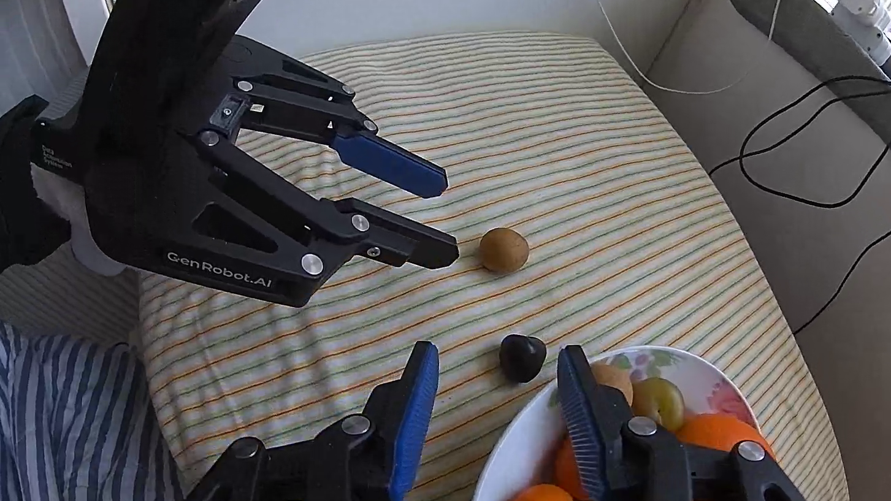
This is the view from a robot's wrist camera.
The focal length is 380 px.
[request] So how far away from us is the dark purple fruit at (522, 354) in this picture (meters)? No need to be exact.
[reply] 0.18 m
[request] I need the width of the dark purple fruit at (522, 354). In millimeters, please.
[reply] 22 mm
